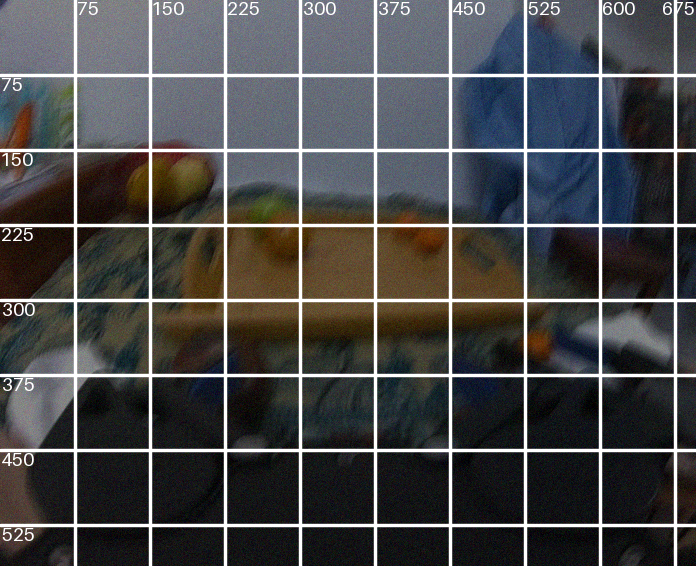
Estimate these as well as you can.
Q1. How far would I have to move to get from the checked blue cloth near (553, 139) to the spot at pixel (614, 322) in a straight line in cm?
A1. 64.5

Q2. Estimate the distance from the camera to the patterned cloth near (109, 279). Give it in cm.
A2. 30.2

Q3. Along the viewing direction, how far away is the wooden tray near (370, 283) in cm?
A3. 34.3

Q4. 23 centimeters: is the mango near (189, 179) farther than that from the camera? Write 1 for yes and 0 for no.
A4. 1

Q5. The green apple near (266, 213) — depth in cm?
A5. 37.7

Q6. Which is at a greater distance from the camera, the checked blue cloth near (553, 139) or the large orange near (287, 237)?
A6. checked blue cloth

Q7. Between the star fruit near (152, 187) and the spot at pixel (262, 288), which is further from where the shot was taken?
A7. star fruit near (152, 187)

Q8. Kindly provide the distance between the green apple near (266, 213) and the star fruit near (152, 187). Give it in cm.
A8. 25.1

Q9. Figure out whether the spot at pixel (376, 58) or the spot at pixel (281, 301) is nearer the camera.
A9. spot at pixel (281, 301)

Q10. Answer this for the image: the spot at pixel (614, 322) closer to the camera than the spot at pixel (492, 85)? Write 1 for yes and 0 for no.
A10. 1

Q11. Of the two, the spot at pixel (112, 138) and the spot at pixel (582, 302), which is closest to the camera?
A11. spot at pixel (582, 302)

